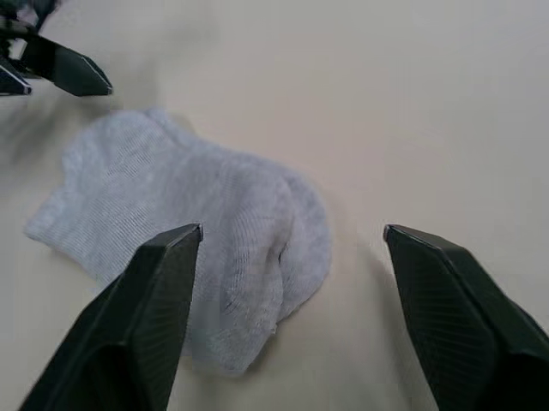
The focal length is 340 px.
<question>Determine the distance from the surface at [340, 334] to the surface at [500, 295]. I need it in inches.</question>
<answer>Straight line: 2.1 in.</answer>
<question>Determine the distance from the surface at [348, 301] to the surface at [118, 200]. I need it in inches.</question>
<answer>Straight line: 4.7 in.</answer>
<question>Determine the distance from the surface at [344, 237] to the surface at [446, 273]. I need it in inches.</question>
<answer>Straight line: 2.0 in.</answer>
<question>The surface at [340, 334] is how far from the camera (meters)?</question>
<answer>The surface at [340, 334] sits about 0.105 m away.</answer>
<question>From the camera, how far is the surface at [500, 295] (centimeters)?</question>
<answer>The depth is 6.2 cm.</answer>
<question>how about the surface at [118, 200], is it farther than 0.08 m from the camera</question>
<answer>yes</answer>
